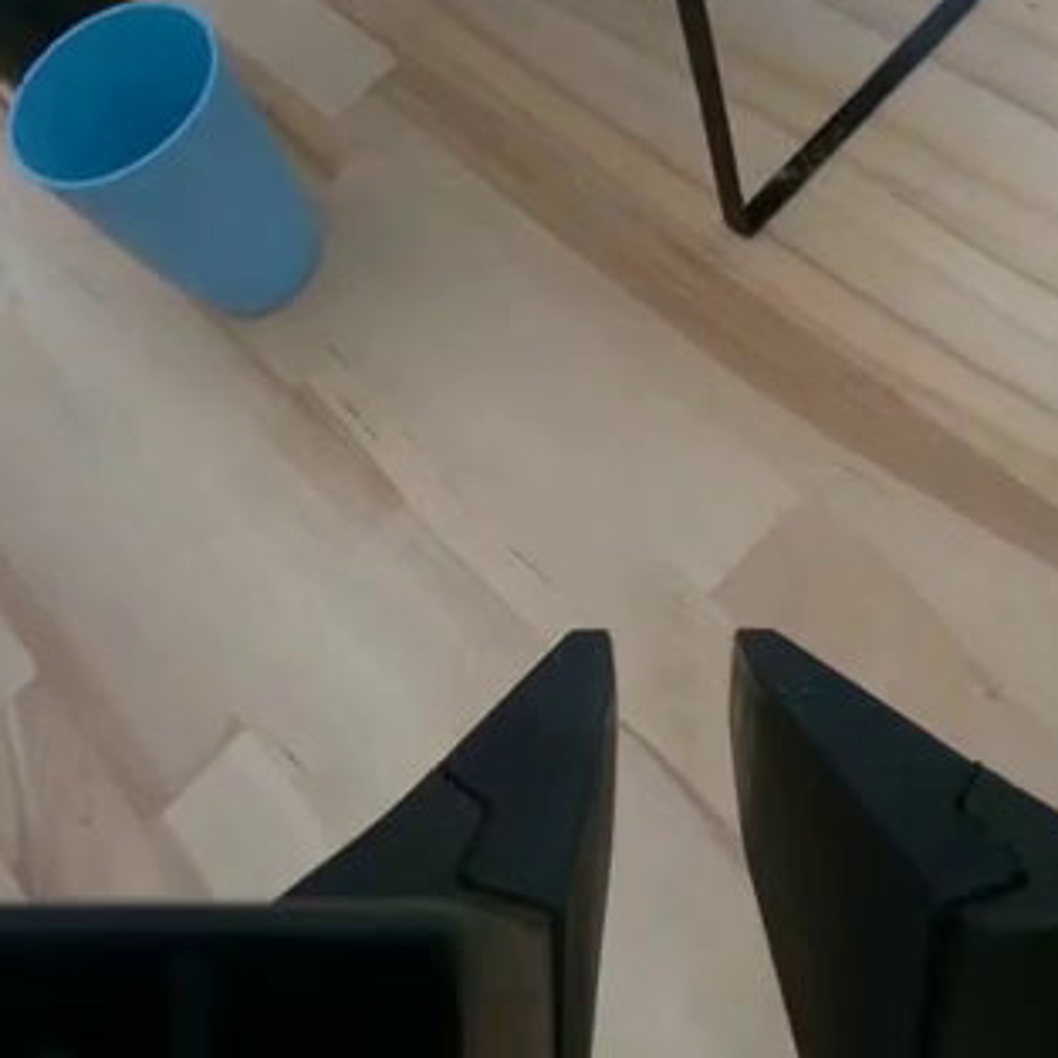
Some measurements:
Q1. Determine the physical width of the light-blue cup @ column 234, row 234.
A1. 2.7 inches

